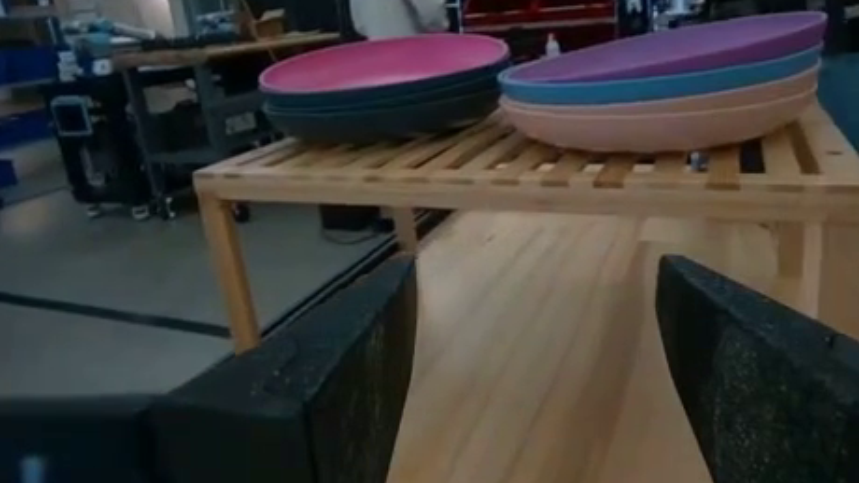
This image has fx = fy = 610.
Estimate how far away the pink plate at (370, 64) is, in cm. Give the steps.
Physical size ≈ 20.0 cm
Edge pixels: (261, 75), (508, 50)
Size in pixels = √((508 - 261)² + (75 - 50)²) = 248 px
Depth = focal length × physical size / size in pixels = 610 × 20.0 / 248 = 49.2 cm
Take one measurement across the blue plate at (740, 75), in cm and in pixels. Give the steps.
Physical size ≈ 17.1 cm
Edge pixels: (503, 90), (809, 68)
Size in pixels = √((809 - 503)² + (90 - 68)²) = 307 px
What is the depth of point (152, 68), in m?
3.951
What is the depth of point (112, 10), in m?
5.299
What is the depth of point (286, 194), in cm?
39.3
